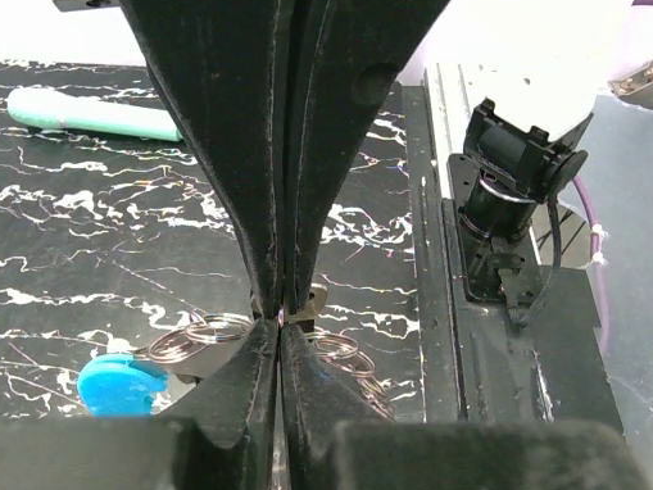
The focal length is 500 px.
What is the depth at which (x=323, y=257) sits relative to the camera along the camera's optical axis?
0.485m

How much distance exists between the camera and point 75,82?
647 millimetres

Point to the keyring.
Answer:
(204, 335)

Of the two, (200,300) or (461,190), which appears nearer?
(200,300)

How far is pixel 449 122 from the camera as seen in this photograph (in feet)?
2.089

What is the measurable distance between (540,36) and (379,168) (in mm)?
237

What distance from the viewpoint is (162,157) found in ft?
1.839

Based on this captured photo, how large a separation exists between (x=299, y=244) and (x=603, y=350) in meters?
0.414

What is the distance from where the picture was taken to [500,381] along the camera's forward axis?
417mm

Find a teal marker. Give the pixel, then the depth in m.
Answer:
[95, 114], 0.560 m

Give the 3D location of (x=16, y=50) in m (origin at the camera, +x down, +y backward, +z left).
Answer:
(-0.284, -0.704, 0.451)

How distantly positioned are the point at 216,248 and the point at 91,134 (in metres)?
0.239

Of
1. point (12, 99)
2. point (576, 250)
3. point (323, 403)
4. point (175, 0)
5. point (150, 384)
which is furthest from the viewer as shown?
point (12, 99)

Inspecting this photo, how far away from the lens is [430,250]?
1.651 feet

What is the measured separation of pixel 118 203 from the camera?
0.511 meters

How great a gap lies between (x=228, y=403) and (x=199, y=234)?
0.426 metres

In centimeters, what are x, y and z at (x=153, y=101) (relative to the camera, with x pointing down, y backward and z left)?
(-18.1, -62.8, 21.9)

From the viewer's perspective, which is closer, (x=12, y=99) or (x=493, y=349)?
(x=493, y=349)

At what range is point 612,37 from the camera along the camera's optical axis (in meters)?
0.348
